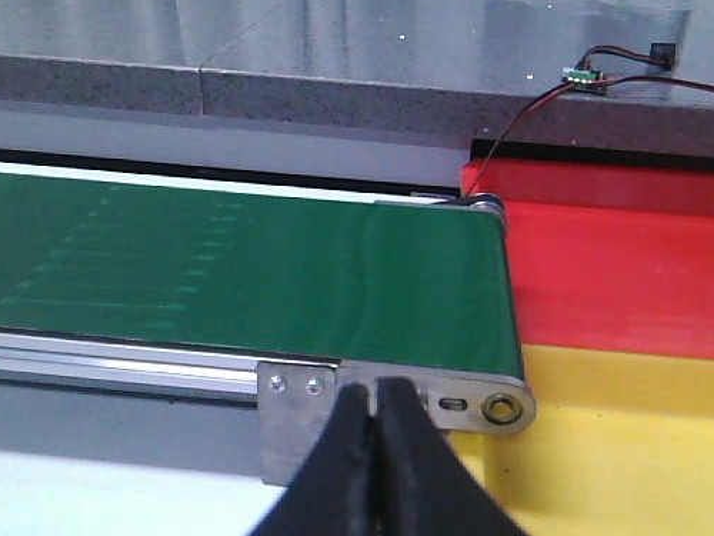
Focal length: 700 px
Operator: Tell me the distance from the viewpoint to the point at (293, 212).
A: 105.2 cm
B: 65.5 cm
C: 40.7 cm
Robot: C: 40.7 cm
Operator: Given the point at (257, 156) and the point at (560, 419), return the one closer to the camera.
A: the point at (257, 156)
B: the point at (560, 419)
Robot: B: the point at (560, 419)
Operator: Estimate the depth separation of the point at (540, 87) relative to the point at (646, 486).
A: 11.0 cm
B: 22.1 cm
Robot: B: 22.1 cm
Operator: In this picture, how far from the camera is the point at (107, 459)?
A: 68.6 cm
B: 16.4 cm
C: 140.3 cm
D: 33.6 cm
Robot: D: 33.6 cm
